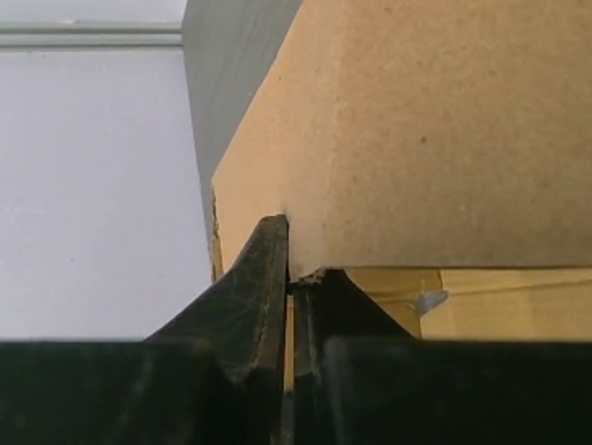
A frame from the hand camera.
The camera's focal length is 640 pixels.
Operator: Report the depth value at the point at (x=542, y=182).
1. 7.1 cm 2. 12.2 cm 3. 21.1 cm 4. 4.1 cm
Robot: 1
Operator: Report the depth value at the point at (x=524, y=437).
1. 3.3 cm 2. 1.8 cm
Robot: 1
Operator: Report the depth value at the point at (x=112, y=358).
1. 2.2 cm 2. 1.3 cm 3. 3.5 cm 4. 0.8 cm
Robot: 3
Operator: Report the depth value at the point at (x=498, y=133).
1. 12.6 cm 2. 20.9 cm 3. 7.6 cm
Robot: 3
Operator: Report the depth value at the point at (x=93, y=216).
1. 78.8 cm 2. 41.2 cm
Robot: 1
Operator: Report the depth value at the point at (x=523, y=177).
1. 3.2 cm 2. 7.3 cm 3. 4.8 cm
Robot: 2
